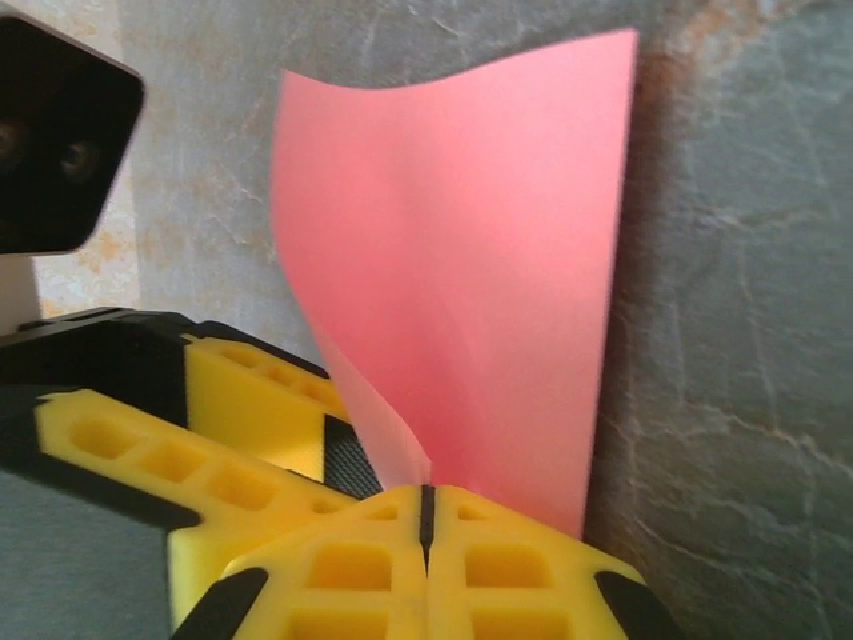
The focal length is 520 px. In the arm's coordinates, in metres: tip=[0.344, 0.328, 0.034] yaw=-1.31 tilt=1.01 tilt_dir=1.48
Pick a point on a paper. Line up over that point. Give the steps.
Paper: pixel (507, 267)
Going straight down, the gripper lands at: (434, 511)
Offset right in the image ≈ 0.008 m
Offset up in the image ≈ 0.045 m
Image right, in the arm's axes = (cos(yaw), sin(yaw)) = (cos(-1.31), sin(-1.31)) = (0.258, -0.966)
Image up, in the arm's axes = (-sin(yaw), cos(yaw)) = (0.966, 0.258)
Move = offset right · image right + offset up · image up = 0.008 · (0.258, -0.966) + 0.045 · (0.966, 0.258) = (0.046, 0.004) m
Goal = tip + move = (0.344, 0.328) + (0.046, 0.004) = (0.390, 0.332) m
Length of the move = √(0.046² + 0.004²) = 0.046 m
Lined up to begin with (within 0.02 m)? 0.046 ≥ 0.02, so no
